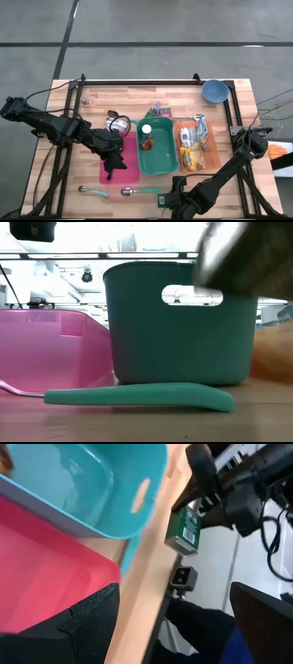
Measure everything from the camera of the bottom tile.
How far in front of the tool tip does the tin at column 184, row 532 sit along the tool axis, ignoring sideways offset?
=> 0.219m.
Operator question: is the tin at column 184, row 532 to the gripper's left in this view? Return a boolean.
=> False
